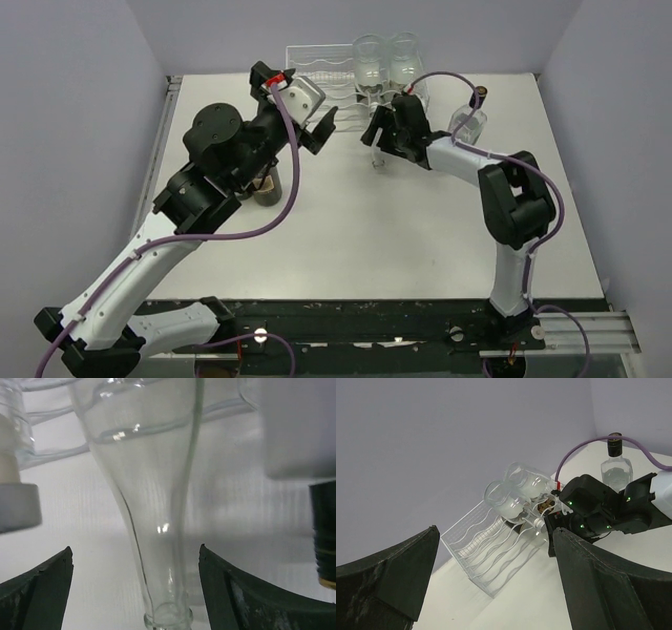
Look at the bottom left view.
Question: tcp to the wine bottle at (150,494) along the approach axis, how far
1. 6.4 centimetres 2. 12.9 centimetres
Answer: 1

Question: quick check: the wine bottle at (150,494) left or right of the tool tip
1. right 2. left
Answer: 1

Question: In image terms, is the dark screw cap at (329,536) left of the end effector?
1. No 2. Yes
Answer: 1

